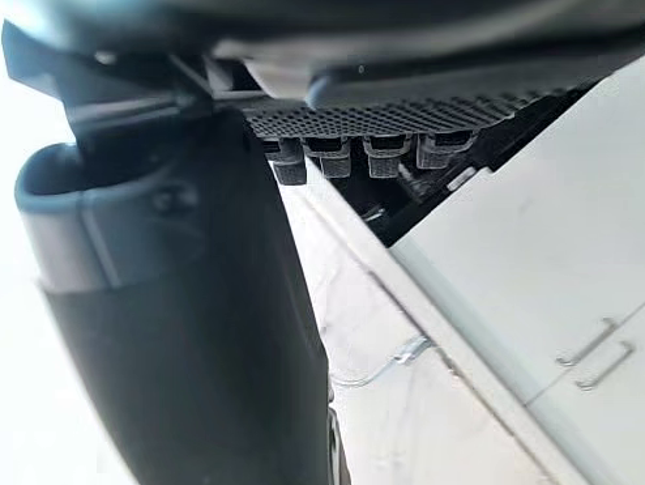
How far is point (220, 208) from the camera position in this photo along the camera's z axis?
54 millimetres

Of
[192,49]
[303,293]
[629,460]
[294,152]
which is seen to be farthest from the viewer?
[629,460]

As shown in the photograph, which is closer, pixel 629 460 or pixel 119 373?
pixel 119 373

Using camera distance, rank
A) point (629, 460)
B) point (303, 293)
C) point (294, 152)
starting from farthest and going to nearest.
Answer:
point (629, 460), point (294, 152), point (303, 293)

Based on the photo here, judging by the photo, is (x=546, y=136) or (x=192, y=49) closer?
(x=192, y=49)

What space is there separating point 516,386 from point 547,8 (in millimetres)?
739

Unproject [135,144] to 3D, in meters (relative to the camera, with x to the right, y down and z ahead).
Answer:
(-0.023, -0.012, 0.052)

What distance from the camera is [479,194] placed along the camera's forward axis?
0.680 m

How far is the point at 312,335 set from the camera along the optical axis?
7.9 centimetres

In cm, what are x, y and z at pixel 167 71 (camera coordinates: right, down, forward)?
(-1.9, -2.1, 5.1)

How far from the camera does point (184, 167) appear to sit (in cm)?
5.1

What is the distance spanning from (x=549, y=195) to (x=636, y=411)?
406 millimetres

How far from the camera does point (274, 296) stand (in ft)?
0.209

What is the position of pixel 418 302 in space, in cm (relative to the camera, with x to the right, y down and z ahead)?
(15.8, 9.9, 63.8)

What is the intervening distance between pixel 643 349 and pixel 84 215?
0.863m

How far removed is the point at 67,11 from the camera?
4.6 centimetres

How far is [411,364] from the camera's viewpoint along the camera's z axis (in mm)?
1189

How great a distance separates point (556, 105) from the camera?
68.0 cm

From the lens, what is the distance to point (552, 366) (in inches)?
25.74

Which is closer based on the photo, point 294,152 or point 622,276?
point 294,152

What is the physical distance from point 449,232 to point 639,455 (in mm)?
511

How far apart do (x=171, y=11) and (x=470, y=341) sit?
0.703 m

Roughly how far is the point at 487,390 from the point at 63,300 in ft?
2.278
